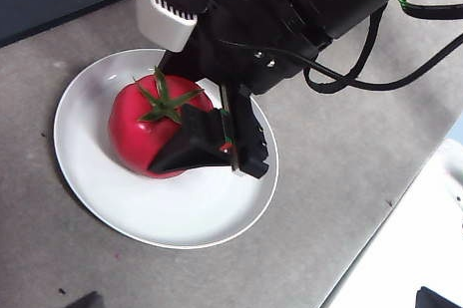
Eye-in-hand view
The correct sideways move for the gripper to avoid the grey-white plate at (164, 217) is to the right.
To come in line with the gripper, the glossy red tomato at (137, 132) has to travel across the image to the right.
